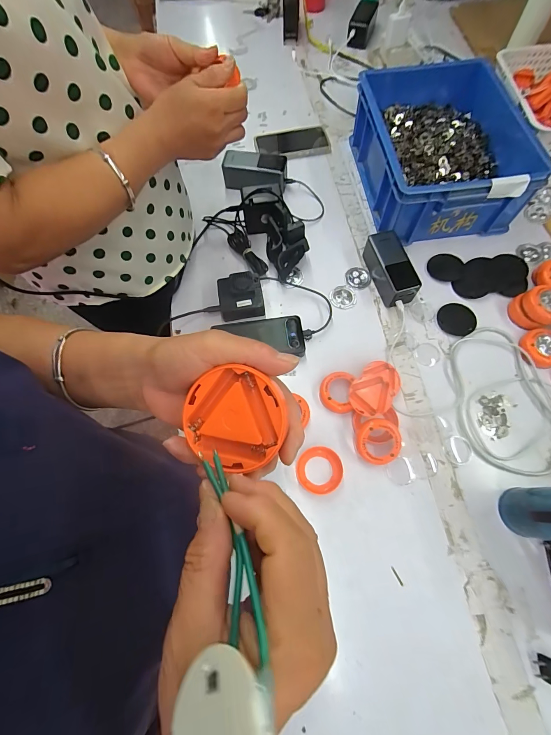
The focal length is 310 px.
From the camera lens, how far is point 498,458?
1.515 feet

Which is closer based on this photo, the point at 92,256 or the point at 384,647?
the point at 384,647

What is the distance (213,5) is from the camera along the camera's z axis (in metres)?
1.020

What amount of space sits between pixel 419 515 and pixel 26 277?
69.2cm

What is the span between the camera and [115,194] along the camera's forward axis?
383mm

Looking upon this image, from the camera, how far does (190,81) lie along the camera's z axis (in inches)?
15.34

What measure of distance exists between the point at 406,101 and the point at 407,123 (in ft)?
0.195

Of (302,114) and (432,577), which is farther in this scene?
(302,114)

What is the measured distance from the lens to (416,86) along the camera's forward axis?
26.96 inches

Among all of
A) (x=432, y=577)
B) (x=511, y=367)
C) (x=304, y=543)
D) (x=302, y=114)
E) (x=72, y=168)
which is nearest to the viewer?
(x=304, y=543)

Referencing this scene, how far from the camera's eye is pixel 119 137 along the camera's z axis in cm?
38.8

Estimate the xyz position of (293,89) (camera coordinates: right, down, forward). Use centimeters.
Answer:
(5.0, -72.2, 84.2)

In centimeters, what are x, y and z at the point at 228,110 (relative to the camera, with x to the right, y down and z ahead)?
(-5.8, -32.5, 41.1)

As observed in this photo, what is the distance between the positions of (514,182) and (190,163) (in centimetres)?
64.3

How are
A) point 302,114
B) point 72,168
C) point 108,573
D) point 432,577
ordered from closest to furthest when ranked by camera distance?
point 108,573 → point 72,168 → point 432,577 → point 302,114

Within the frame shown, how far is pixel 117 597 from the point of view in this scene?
19.4 centimetres

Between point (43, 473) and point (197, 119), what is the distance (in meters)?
0.420

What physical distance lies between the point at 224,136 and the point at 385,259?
317 mm

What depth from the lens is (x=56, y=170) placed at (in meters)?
0.346

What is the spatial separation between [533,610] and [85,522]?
54.2 centimetres

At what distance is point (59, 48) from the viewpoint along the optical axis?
0.327 metres

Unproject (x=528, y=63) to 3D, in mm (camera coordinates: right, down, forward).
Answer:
(543, -648, 683)

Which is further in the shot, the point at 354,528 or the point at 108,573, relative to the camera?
the point at 354,528
